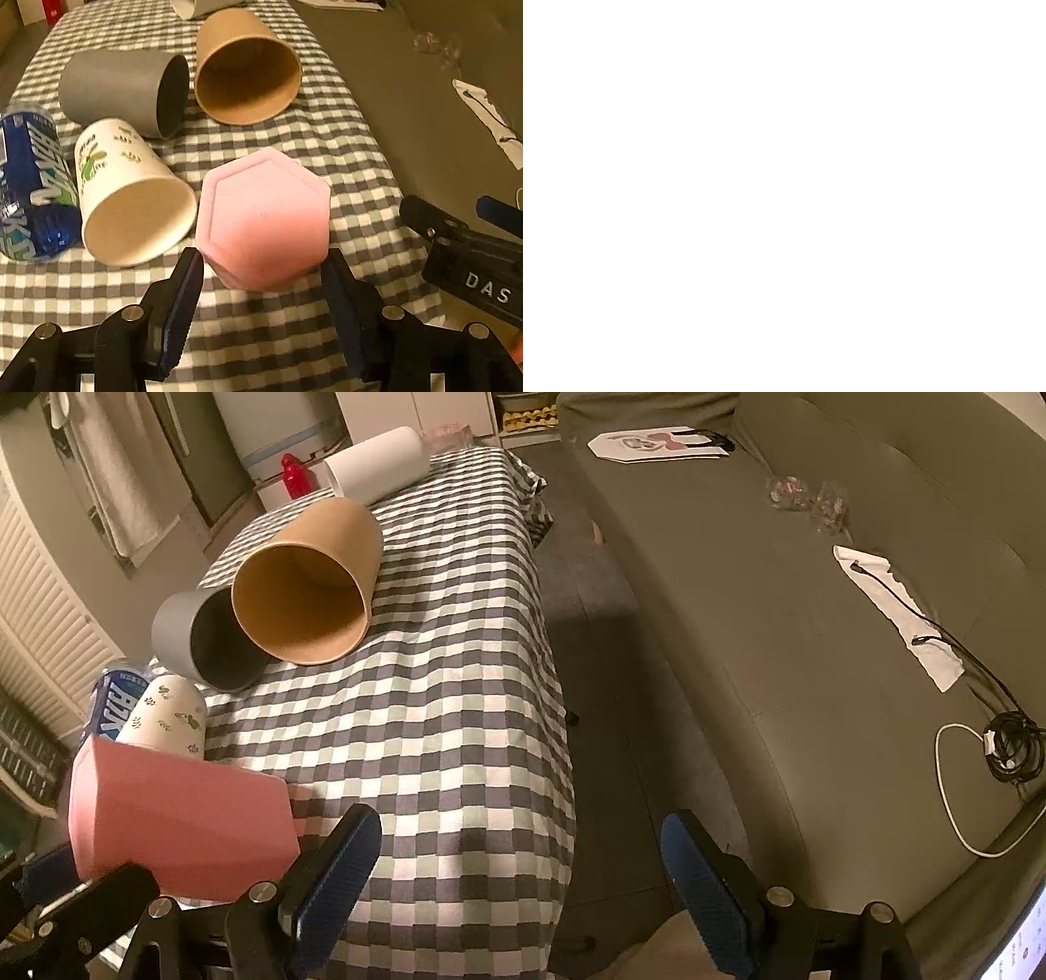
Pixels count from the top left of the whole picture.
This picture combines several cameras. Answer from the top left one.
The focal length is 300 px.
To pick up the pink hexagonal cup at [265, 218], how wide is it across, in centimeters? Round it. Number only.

5

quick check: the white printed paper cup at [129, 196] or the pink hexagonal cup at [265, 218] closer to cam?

pink hexagonal cup

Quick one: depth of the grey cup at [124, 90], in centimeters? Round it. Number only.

20

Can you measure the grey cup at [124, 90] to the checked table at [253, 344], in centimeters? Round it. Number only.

19

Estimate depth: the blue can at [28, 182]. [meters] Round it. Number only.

0.14

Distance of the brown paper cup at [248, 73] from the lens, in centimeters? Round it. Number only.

30

